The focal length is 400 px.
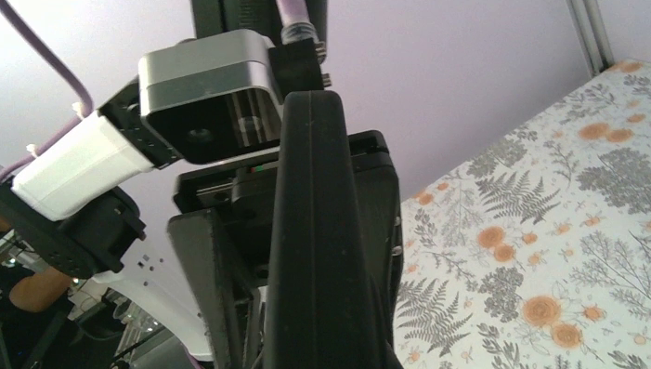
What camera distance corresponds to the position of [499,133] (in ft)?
2.65

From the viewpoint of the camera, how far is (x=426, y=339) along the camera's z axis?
531 mm

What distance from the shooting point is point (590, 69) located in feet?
2.52

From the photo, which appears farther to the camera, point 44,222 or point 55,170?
point 44,222

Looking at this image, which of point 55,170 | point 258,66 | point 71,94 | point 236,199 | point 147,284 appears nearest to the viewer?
point 258,66

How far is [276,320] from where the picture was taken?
59 mm

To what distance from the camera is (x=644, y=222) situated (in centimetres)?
47.1

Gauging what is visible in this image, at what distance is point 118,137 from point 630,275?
0.53 metres

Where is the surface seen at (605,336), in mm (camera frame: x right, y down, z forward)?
(293, 158, 408)

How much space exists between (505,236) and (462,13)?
391 millimetres

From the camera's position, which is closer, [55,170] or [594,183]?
[55,170]

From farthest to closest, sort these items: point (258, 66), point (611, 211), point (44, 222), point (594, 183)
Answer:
point (594, 183) > point (611, 211) > point (44, 222) > point (258, 66)

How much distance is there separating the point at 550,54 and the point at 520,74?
6.2 centimetres

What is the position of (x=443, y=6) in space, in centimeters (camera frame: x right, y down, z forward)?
(20.1, -30.4, 69.1)

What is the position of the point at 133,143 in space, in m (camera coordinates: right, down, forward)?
(-0.139, -0.029, 0.289)

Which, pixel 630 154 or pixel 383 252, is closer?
pixel 383 252

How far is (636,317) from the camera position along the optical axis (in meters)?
0.40

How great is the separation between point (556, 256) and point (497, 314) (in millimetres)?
109

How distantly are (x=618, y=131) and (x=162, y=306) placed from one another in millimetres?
686

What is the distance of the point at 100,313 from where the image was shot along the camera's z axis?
1361mm

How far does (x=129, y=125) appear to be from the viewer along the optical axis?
27.5 centimetres

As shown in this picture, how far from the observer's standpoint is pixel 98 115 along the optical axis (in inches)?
11.07

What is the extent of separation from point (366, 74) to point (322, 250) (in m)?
0.70
